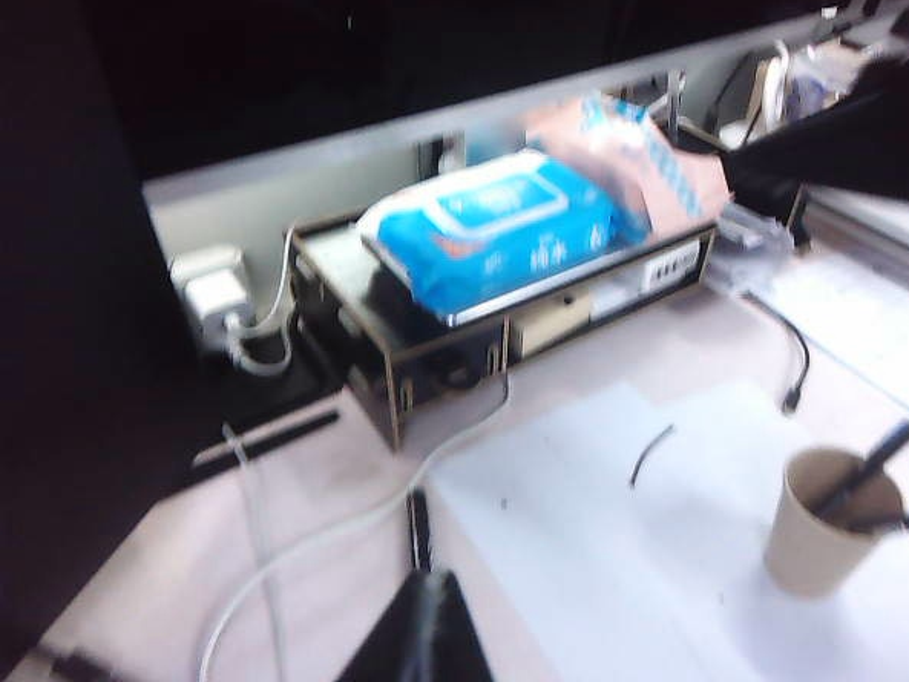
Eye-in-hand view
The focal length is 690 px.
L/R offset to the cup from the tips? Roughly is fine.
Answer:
Right: 0.21 meters.
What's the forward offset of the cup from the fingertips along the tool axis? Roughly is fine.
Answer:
0.26 meters.
